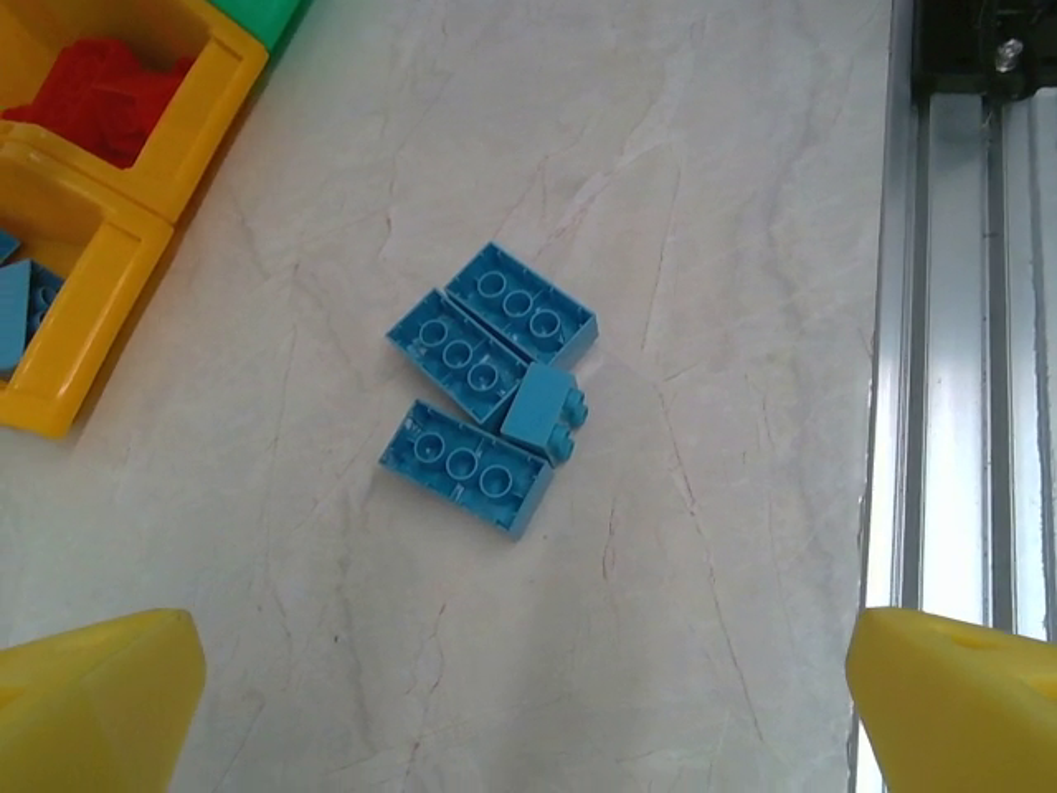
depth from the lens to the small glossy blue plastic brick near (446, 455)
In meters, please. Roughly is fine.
0.27
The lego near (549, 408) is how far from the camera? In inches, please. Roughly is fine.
10
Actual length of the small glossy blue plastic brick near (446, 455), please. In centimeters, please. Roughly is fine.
7
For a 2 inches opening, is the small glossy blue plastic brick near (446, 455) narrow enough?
Yes
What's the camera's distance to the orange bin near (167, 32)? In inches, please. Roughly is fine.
14
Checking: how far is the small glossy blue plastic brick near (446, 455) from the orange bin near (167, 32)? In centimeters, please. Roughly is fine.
30
